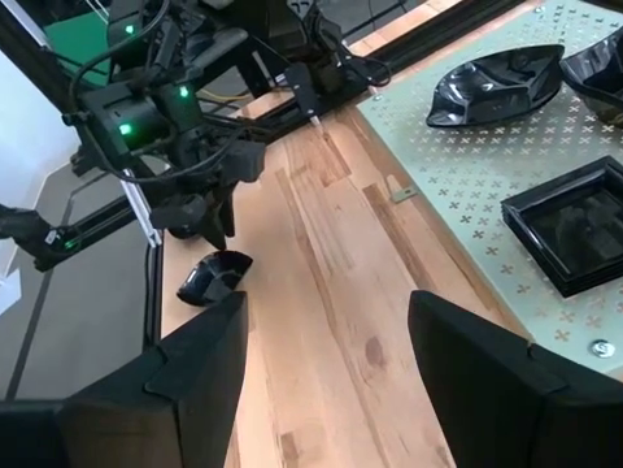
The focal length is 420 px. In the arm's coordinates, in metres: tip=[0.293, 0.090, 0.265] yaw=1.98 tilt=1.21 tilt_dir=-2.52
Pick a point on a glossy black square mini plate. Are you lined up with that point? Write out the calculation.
Glossy black square mini plate: at (596, 226)
Spot straight below the gripper: below the picture
Error right in the picture ≈ 0.098 m
Error up in the picture ≈ 0.091 m
Picture right, in the arm's axes = (cos(yaw), sin(yaw)) = (cos(1.98), sin(1.98)) = (-0.398, 0.917)
Picture up, in the arm's axes = (-sin(yaw), cos(yaw)) = (-0.917, -0.398)
Move = error right × picture right + error up × picture up = 0.098 × (-0.398, 0.917) + 0.091 × (-0.917, -0.398) = (-0.122, 0.054) m
Goal = tip + move = (0.293, 0.090) + (-0.122, 0.054) = (0.171, 0.144) m
Length of the move = √((-0.122)² + 0.054²) = 0.133 m
Lined up (within 0.02 m)? 0.133 ≥ 0.02, so no
